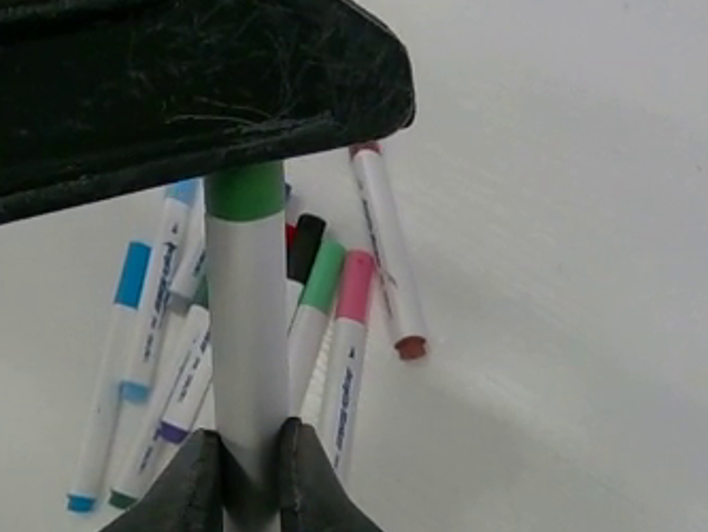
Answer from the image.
Is point <13, 135> or is point <283, 324> the farther one from the camera? Point <283, 324>.
Is point <88, 188> or is point <681, 137> the farther one from the camera? Point <681, 137>.
Is point <24, 516> or is point <328, 528> the farther one from the camera? Point <24, 516>.
Let me know the depth of point <271, 471>. (in inches) 5.5 inches.
How much is the distance from point <13, 135> to point <88, 188>? (in inches) 0.4 inches.
